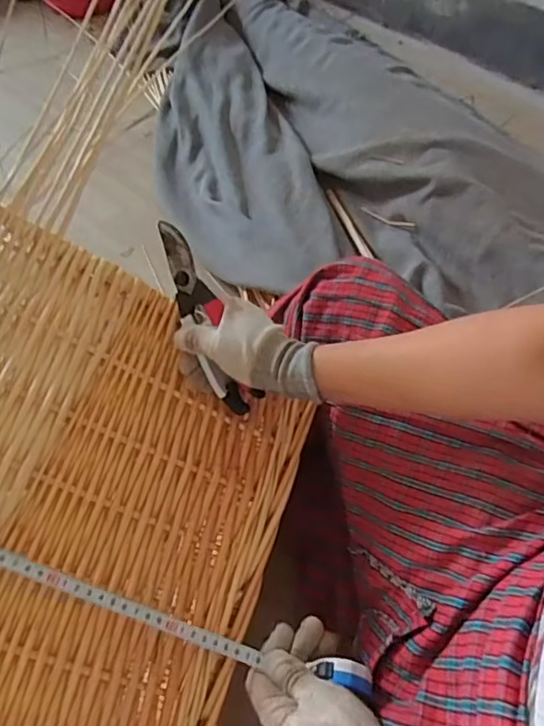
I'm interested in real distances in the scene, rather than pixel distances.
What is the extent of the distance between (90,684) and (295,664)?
161mm

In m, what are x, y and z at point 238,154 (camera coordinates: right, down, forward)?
(-0.071, -0.438, 1.156)

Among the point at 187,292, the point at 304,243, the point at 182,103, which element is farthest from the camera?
the point at 182,103

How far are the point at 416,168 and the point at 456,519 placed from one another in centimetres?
76.1

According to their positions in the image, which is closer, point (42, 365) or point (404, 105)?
point (42, 365)

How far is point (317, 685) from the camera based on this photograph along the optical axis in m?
0.432

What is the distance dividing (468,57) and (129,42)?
33.65 inches

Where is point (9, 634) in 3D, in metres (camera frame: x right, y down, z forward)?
(-0.196, 0.203, 0.420)

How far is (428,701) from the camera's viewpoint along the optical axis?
0.420 meters

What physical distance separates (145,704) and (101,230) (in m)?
0.909

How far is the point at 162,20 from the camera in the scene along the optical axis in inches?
54.88

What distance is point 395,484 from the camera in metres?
0.519

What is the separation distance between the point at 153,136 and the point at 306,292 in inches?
33.42

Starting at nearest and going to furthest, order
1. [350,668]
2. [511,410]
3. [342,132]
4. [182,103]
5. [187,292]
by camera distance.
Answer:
[511,410]
[350,668]
[187,292]
[342,132]
[182,103]

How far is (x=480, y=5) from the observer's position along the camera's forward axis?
4.273ft

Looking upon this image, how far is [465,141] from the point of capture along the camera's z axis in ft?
3.456

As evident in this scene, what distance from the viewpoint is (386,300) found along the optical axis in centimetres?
56.0

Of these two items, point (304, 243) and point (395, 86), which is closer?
point (304, 243)

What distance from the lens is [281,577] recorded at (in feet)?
2.525

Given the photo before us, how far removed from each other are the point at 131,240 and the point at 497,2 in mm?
1011

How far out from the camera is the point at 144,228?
111.9 centimetres

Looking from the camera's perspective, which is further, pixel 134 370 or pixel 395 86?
pixel 395 86

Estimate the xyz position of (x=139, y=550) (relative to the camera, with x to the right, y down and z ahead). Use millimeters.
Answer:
(-115, 162, 483)
